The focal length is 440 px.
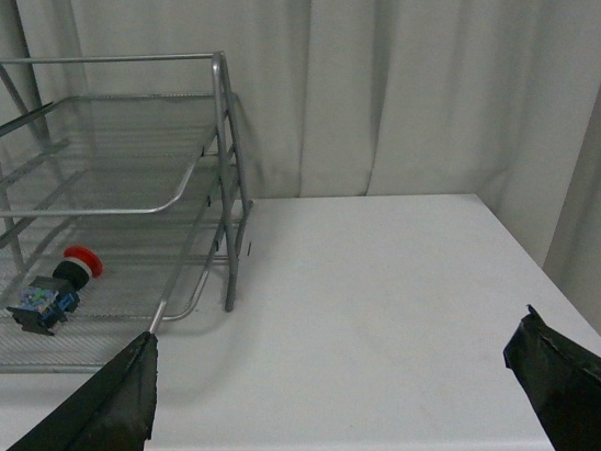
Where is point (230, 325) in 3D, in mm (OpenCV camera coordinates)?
(-78, 111, 481)

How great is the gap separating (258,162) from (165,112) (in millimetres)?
163

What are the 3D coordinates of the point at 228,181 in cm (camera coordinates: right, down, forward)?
(-8.3, -5.0, 50.2)

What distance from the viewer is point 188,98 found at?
0.637m

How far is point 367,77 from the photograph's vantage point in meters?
0.642

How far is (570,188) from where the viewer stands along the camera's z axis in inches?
26.76

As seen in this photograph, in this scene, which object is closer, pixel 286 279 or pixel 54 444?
pixel 54 444

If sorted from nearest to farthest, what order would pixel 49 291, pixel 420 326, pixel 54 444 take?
1. pixel 54 444
2. pixel 49 291
3. pixel 420 326

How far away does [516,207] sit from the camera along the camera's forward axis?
719 millimetres

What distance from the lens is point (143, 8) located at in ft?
1.875

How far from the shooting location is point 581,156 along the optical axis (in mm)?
664

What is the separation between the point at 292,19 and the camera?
0.602 meters

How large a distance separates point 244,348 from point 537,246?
50.6cm

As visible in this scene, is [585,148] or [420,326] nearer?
[420,326]

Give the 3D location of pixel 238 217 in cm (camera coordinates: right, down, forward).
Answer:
(-9.6, -1.2, 67.5)

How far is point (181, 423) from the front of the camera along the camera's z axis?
37.5cm

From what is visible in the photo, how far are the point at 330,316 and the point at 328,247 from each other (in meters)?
0.138

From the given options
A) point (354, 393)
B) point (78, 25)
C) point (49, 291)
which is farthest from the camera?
point (78, 25)

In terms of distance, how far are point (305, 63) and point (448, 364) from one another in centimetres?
44.5

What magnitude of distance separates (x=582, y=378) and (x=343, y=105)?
0.618 meters

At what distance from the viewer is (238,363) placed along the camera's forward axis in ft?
1.422

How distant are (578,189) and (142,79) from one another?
0.673 metres
